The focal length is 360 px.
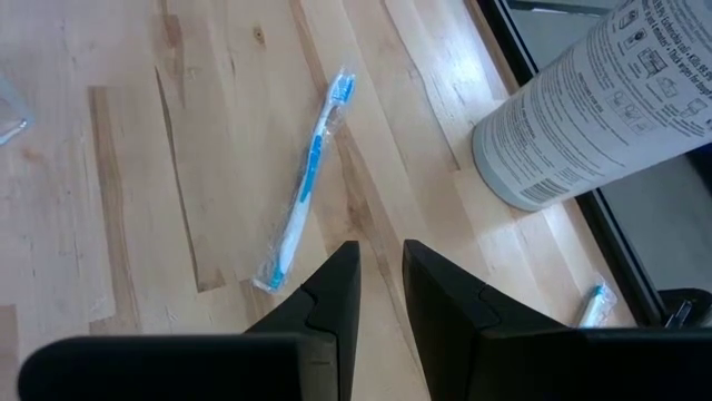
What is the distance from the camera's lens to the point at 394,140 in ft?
1.037

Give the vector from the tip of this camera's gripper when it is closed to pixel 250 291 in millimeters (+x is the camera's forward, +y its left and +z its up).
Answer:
(123, 77, -42)

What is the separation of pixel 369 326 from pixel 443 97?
0.751 feet

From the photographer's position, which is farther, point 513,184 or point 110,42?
point 513,184

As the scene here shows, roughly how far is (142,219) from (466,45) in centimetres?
35.9

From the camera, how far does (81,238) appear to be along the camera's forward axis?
0.211m

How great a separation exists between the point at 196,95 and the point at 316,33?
0.127 meters

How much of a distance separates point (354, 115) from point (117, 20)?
193 mm

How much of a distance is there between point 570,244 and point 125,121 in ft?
1.270

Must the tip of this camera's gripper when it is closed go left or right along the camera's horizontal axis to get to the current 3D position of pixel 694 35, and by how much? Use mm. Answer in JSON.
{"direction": "right", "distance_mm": 163}

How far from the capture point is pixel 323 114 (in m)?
0.294

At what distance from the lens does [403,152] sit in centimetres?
31.5

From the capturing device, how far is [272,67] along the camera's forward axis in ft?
0.986

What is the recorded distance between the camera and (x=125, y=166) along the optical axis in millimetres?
234

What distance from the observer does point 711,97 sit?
19.1 centimetres

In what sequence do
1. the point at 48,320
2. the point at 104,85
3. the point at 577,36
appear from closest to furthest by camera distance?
the point at 48,320, the point at 104,85, the point at 577,36

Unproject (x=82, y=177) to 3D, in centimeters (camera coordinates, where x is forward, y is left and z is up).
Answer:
(22.3, 16.9, 1.2)

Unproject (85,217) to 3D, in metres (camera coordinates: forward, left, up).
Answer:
(0.216, 0.162, -0.012)

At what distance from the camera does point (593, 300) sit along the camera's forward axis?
1.045 feet

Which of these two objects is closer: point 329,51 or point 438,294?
point 438,294

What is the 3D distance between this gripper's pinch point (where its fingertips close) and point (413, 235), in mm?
183

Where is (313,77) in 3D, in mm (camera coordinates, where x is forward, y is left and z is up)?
(311, 35, 103)

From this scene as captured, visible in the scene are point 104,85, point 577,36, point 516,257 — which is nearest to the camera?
point 104,85

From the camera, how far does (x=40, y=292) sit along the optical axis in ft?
0.642

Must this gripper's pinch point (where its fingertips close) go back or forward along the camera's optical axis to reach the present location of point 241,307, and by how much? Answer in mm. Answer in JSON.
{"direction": "forward", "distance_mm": 118}

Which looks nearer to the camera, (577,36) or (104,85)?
(104,85)

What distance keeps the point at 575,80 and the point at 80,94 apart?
1.091ft
